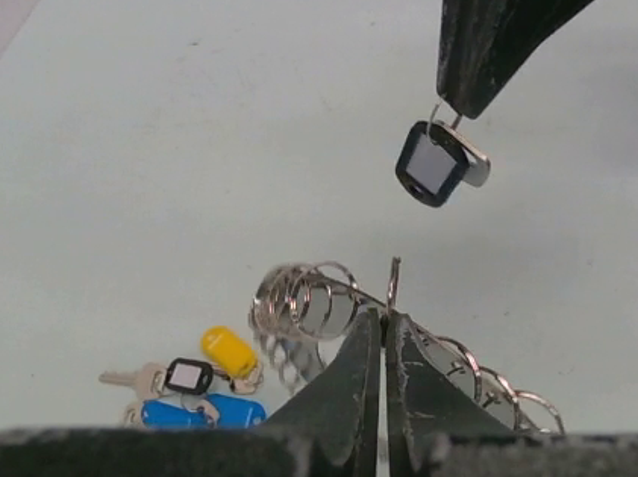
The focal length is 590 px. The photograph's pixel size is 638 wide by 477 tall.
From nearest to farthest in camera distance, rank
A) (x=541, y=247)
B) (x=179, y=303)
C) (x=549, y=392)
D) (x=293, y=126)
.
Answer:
(x=549, y=392) < (x=541, y=247) < (x=179, y=303) < (x=293, y=126)

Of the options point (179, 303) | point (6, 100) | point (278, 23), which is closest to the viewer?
point (179, 303)

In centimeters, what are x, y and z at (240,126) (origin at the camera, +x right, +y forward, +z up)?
(-6.7, 52.6, 9.7)

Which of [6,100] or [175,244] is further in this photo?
[6,100]

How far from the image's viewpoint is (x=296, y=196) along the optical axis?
467mm

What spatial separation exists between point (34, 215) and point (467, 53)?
478 millimetres

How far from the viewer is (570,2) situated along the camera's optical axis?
15.5 cm

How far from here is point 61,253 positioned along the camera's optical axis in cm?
50.7

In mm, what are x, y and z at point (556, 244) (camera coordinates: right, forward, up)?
(159, 380, -4)

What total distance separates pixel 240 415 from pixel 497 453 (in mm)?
363

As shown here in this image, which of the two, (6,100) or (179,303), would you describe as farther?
(6,100)

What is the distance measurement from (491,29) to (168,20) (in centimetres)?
55.5

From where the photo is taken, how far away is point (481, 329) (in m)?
0.36

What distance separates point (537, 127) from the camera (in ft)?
1.42

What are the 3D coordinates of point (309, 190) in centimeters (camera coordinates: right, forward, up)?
(-0.6, 46.6, 3.7)

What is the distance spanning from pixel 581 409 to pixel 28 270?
43.2 cm

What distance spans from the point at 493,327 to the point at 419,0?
33.4cm

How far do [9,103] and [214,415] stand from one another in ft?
1.40

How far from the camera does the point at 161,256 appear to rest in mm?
475

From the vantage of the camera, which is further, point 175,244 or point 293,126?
point 293,126

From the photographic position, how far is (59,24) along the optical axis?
0.69 metres

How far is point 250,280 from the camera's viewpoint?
0.44m

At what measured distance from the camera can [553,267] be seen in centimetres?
37.2
